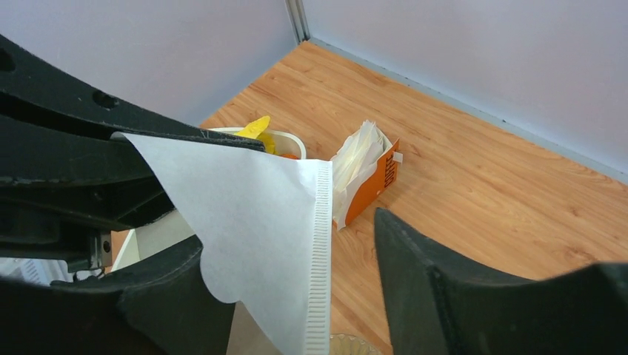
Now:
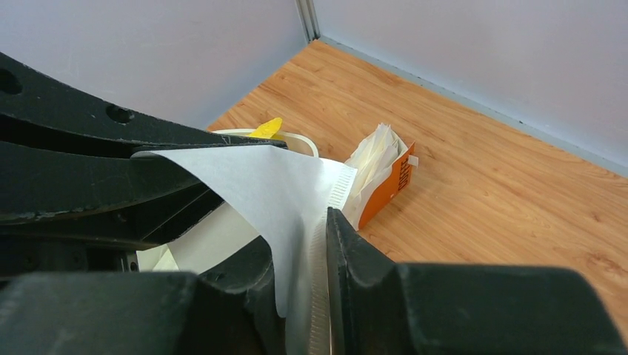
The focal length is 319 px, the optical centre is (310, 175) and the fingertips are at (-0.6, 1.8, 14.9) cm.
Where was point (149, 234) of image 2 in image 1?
[123, 215]
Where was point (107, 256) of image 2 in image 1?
[80, 232]
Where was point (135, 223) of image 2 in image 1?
[111, 203]
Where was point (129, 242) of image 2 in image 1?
[104, 220]
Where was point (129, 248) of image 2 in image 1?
[104, 227]
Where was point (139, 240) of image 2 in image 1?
[114, 220]
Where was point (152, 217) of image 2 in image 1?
[128, 199]
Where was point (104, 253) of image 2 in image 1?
[77, 229]
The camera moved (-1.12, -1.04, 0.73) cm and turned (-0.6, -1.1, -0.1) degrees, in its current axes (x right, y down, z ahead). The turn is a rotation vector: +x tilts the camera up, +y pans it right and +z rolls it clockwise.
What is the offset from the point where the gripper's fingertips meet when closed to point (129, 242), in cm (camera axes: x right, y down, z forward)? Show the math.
Match in image 1: (104, 220)
Lens distortion: small
Without the rotation = (104, 220) rotated by (0.6, 1.1, 0.1) degrees = (113, 216)
Disparity in y = 216 - 242 = -26 px
Pixels from centre = 216 - 175 = 41 px
Depth = (focal length × move down - pixels from centre × move ahead) / disparity = (319 × (-1.04) - 41 × 0.73) / (-26) = (-331.76 - 29.93) / (-26) = -361.69 / (-26) = 13.9 cm
Right of the camera = (x - centre x) × depth / focal length = (129 - 310) × 13.9 / 319 = -7.9 cm
Down from the camera = (y - centre y) × depth / focal length = (242 - 175) × 13.9 / 319 = 2.9 cm
Offset = (right, down, depth) - fingertips = (-7.9, 2.9, 13.9) - (-0.6, 1.8, 14.9) = (-7.3, 1.1, -1.0) cm
Would closing now pinch that exact spot? no
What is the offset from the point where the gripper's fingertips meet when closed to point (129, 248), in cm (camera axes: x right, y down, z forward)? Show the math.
Match in image 1: (104, 227)
Lens distortion: small
Without the rotation = (104, 227) rotated by (0.6, 1.1, 0.1) degrees = (113, 223)
Disparity in y = 223 - 248 = -25 px
Pixels from centre = 223 - 175 = 48 px
Depth = (focal length × move down - pixels from centre × move ahead) / disparity = (319 × (-1.04) - 48 × 0.73) / (-25) = (-331.76 - 35.04) / (-25) = -366.8 / (-25) = 14.7 cm
Right of the camera = (x - centre x) × depth / focal length = (129 - 310) × 14.7 / 319 = -8.3 cm
Down from the camera = (y - centre y) × depth / focal length = (248 - 175) × 14.7 / 319 = 3.4 cm
Offset = (right, down, depth) - fingertips = (-8.3, 3.4, 14.7) - (-0.6, 1.8, 14.9) = (-7.7, 1.6, -0.2) cm
Would closing now pinch that exact spot? no
